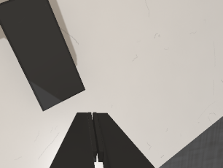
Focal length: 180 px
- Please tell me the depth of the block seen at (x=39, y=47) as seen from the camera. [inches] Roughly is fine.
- Its depth is about 4 in.
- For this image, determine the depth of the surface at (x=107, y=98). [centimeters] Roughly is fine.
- About 14 cm from the camera.
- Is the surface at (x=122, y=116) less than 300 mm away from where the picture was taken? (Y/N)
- Y
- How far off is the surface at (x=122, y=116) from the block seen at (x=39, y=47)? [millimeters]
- Approximately 87 mm.
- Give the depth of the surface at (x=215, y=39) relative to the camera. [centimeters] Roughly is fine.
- I'd estimate 18 cm.
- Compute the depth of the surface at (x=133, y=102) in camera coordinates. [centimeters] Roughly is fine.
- Its depth is about 15 cm.
